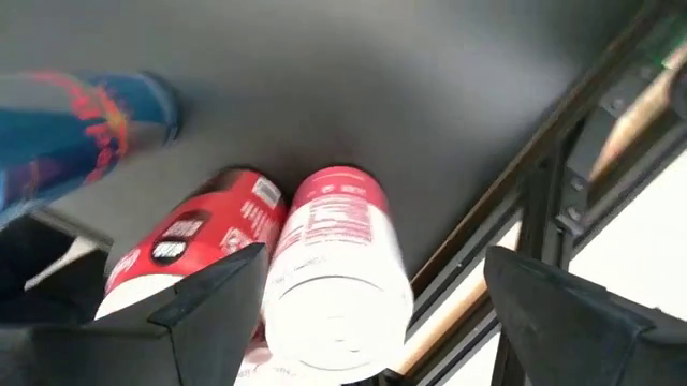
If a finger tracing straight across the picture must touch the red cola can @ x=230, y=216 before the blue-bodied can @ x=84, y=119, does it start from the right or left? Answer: right
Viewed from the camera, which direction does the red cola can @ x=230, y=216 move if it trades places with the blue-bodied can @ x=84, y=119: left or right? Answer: left
